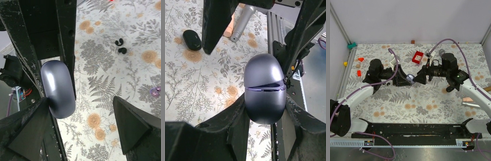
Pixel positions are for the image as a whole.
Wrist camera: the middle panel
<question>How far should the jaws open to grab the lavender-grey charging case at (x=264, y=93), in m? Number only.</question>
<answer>0.026</answer>
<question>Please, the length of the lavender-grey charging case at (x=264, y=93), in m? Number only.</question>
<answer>0.047</answer>
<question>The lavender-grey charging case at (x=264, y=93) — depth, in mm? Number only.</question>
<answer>95</answer>
